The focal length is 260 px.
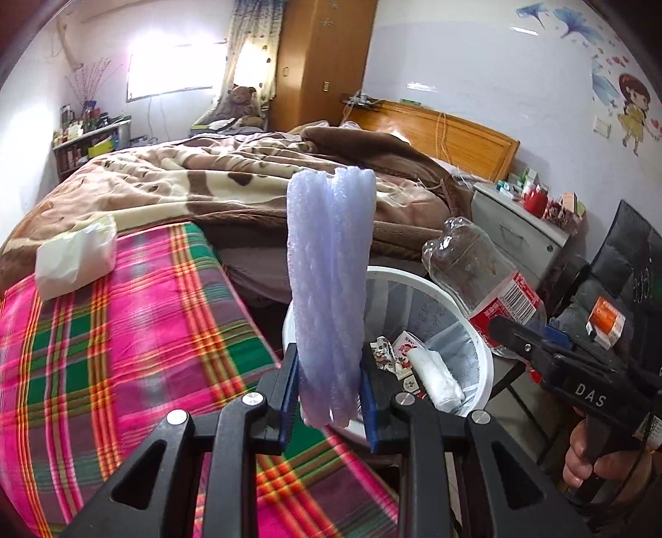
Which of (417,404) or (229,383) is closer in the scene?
(417,404)

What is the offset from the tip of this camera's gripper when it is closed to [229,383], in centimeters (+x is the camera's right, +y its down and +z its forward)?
(-8.3, 4.8, 6.4)

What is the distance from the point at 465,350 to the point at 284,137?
5.109ft

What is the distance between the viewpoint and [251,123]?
6.426ft

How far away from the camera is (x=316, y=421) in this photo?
10.4cm

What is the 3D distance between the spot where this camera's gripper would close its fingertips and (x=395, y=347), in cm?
25.5

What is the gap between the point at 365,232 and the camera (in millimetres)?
88

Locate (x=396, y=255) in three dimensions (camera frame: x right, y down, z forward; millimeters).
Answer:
(175, -77, 636)

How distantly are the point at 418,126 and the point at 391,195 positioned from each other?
0.890 meters

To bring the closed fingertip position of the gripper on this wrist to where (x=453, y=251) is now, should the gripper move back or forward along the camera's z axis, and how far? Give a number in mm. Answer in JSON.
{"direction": "forward", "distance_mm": 40}

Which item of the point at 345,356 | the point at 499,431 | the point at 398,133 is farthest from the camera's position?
the point at 398,133

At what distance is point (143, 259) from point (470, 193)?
98.9cm

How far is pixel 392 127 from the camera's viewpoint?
1.431m

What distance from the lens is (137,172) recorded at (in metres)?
0.702

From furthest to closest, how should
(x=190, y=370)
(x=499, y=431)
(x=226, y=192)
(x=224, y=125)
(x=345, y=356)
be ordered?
(x=224, y=125) > (x=226, y=192) > (x=190, y=370) > (x=345, y=356) > (x=499, y=431)

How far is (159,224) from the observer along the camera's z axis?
45.6 cm

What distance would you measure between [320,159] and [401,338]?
772mm

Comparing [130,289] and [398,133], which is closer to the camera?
[130,289]

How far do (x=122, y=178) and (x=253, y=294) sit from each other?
75.0cm

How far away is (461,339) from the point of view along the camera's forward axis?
0.991 ft

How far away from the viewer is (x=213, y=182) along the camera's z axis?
63.4 cm

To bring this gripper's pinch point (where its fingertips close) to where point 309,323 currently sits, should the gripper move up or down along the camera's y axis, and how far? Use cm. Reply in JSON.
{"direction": "up", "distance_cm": 2.1}

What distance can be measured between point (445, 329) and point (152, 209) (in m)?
0.628

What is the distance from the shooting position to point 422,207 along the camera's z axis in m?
0.749

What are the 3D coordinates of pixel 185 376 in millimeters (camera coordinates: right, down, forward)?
(-124, 79, 187)

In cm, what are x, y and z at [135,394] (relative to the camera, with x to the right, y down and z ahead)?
(-16.8, 9.5, 16.0)

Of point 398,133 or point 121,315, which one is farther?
point 398,133
